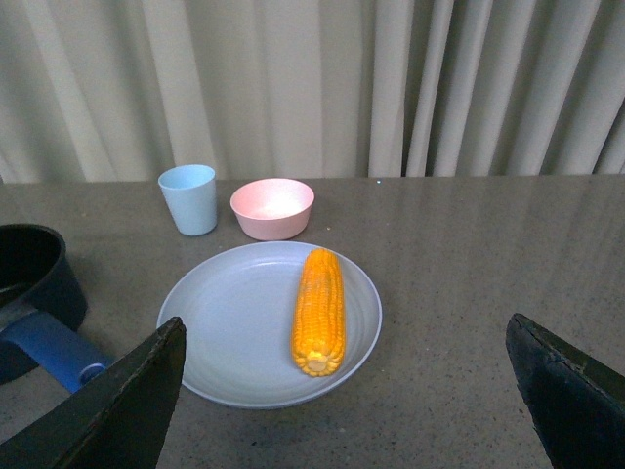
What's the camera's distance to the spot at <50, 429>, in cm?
About 6.3 centimetres.
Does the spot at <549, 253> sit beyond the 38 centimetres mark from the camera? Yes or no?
Yes.
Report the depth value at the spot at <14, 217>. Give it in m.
About 0.612 metres.
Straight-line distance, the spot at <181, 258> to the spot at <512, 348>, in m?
About 0.475 metres.
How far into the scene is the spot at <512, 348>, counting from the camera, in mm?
About 98 millimetres.
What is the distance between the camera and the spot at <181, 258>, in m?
About 0.516 metres.
